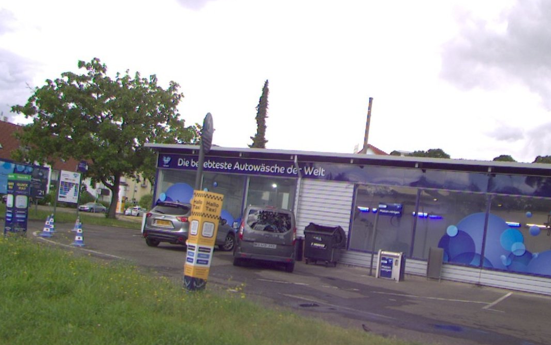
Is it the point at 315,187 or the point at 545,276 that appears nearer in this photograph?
the point at 545,276

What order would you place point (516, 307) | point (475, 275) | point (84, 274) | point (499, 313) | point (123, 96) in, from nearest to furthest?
point (84, 274)
point (499, 313)
point (516, 307)
point (475, 275)
point (123, 96)

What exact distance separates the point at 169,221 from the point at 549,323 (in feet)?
39.7

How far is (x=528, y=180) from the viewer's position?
1598 cm

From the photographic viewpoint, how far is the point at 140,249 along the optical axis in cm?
1706

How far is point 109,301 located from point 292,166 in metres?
15.1

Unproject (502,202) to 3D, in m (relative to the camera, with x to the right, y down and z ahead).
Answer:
(8.72, 1.06, 18.81)

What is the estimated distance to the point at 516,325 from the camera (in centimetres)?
933

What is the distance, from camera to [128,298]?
646 cm

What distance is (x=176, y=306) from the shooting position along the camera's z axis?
19.6 ft

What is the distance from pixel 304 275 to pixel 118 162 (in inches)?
772

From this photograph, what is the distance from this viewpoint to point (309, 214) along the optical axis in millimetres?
20163

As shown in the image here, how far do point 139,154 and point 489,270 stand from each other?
29.2 metres

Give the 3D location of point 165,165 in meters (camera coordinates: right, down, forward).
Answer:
(-4.91, -0.23, 24.45)

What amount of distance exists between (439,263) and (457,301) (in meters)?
4.30

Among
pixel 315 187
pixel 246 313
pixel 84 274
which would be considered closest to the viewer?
pixel 246 313

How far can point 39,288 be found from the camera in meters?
6.32

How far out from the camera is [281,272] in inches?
592

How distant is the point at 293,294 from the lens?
33.7 feet

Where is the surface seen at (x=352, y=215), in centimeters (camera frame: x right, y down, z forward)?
(295, 156, 1915)

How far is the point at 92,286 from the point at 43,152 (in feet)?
101

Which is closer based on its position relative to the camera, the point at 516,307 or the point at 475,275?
the point at 516,307

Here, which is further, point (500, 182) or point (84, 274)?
point (500, 182)
